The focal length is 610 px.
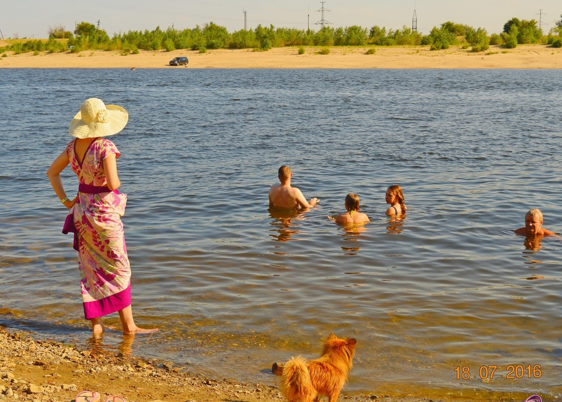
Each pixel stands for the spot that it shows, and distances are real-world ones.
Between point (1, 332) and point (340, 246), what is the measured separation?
15.8 feet

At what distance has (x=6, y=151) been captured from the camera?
54.6ft

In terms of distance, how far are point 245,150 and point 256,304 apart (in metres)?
10.6

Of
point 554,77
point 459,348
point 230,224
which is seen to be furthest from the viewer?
point 554,77

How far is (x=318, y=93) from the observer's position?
32.4 meters

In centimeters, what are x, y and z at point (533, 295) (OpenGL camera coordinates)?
(287, -108, -690)

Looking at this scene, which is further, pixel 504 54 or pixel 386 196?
pixel 504 54

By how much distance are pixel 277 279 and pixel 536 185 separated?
749 cm

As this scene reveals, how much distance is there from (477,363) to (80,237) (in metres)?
3.65

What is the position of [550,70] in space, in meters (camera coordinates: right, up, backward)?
(21.49, 10.43, -48.38)

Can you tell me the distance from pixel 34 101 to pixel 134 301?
25122 millimetres

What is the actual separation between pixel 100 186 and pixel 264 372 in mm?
2083

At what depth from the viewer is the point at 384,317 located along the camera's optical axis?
20.6 feet

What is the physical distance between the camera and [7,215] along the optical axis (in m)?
10.4

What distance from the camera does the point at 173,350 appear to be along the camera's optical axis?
5.46m

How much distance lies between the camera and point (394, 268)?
312 inches

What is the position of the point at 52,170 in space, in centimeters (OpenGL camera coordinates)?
(-197, 26, -521)

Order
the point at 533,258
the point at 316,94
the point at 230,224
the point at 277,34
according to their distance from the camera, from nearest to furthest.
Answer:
the point at 533,258, the point at 230,224, the point at 316,94, the point at 277,34

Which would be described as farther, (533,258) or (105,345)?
(533,258)

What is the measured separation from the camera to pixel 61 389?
4.23 m

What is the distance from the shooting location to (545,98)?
2878 cm

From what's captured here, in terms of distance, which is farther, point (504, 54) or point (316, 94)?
point (504, 54)

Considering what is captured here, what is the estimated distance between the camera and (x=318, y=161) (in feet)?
50.7
